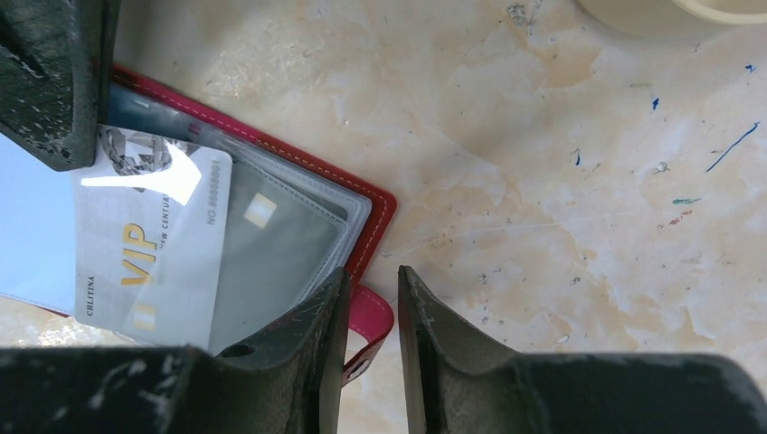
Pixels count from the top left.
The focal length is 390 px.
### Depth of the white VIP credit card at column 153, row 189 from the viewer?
5.3 inches

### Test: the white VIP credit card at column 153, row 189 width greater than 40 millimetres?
yes

